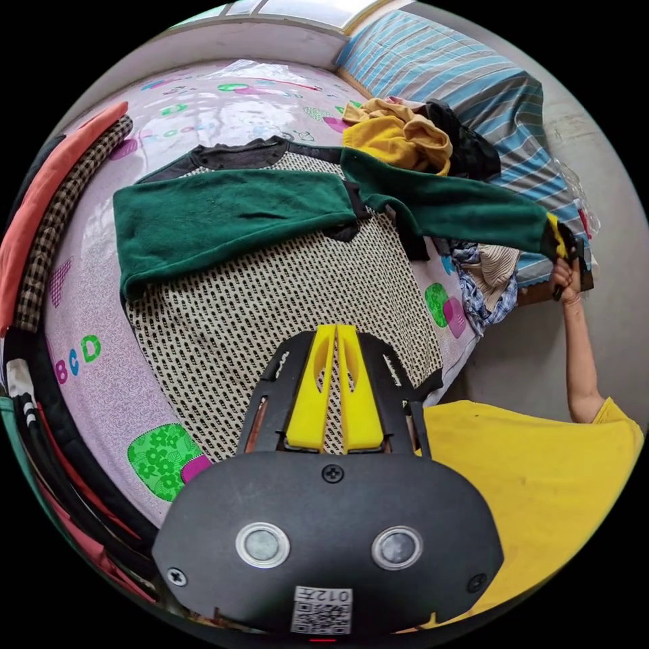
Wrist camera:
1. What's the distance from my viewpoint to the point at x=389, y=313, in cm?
40.1
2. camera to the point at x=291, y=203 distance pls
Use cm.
32.7
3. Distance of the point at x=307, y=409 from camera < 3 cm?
No.
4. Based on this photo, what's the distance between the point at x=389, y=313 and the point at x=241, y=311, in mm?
297
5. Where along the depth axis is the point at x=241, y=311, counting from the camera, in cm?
27.6
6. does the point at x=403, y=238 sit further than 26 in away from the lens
No.
